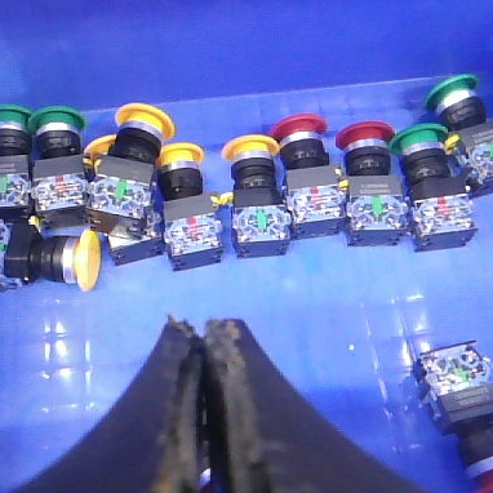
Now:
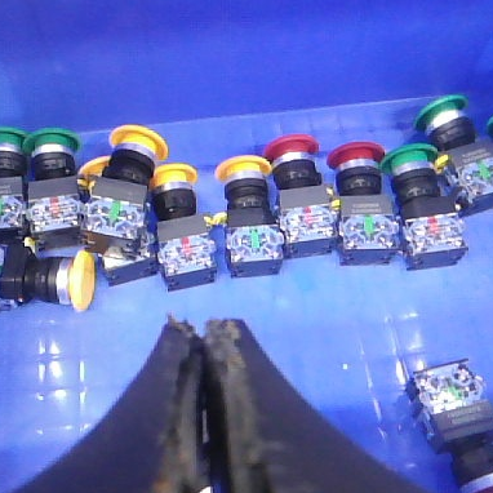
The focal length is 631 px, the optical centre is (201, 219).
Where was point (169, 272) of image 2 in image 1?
[175, 252]
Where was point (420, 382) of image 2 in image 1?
[427, 363]
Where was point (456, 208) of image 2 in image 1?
[466, 189]
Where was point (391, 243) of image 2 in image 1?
[400, 224]
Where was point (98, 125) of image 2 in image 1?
[104, 104]
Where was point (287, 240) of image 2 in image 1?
[294, 221]
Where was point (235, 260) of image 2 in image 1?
[242, 240]
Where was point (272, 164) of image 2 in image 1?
[280, 144]
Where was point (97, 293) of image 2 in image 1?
[103, 272]
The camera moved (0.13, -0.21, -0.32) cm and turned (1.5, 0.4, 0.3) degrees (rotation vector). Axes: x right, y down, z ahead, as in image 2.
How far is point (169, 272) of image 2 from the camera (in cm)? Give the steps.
Same point in image 1: (175, 252)
Lens distortion: small
Corrected for the turn = (175, 252) rotated by (-1.5, -0.4, -0.3) degrees = (171, 269)
Parallax in y = 269 − 272 = -3 px, too small to triangulate
Depth ≈ 38.7 cm
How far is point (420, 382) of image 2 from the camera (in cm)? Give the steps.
Same point in image 1: (427, 363)
Lens distortion: small
Corrected for the turn = (427, 363) rotated by (-1.5, -0.4, -0.3) degrees = (424, 379)
Parallax in x = 424 − 420 = 4 px, too small to triangulate
Depth ≈ 34.8 cm
